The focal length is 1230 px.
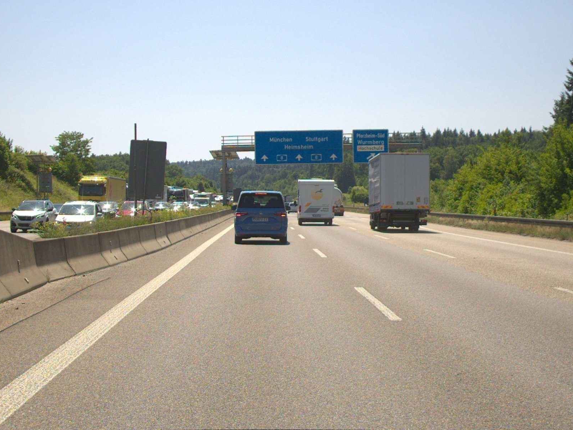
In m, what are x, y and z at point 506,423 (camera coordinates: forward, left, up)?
(8.58, -1.53, -1.44)

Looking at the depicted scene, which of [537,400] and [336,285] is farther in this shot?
[336,285]

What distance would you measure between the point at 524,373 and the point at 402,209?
50.4m

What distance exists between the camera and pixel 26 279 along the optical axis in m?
19.9

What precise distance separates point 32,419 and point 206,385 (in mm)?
1952

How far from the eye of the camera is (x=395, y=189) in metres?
61.1

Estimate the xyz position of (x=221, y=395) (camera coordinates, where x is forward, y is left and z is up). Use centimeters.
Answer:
(983, 52, -143)

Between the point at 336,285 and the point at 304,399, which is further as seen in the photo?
the point at 336,285

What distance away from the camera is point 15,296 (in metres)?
18.4

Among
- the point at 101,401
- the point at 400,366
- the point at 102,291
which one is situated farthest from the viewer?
the point at 102,291

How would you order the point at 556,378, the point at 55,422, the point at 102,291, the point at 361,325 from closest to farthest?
the point at 55,422 → the point at 556,378 → the point at 361,325 → the point at 102,291

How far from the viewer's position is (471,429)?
27.6ft

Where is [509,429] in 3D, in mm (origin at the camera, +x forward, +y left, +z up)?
(8352, -1510, -1441)

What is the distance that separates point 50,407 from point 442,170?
174ft

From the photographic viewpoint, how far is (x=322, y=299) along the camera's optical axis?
19.3m

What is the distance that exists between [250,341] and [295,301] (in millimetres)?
5404

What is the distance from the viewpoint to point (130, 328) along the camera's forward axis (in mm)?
14786

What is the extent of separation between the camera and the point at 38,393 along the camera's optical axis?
979 cm

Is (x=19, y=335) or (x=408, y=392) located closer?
(x=408, y=392)

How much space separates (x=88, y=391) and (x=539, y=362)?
4.51m

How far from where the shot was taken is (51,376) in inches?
423

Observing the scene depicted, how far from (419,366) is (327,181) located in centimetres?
6685

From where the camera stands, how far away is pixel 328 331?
14.6m
